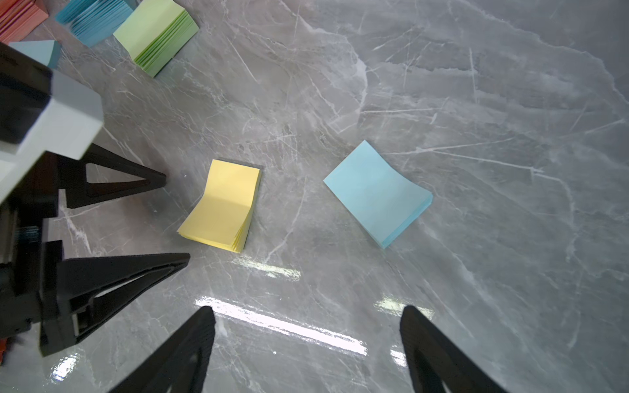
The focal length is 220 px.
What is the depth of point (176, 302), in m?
0.219
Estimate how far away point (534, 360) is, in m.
0.169
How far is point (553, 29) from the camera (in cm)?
19.6
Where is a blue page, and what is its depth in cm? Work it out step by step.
Location: (383, 199)
Endpoints: (346, 157), (410, 223)
Size in pixels = sqrt((410 - 346)^2 + (223 - 157)^2) = 92 px
Physical size ≈ 7.6 cm
Distance = focal length * physical size / size in pixels = 220 * 7.6 / 92 = 18.2 cm
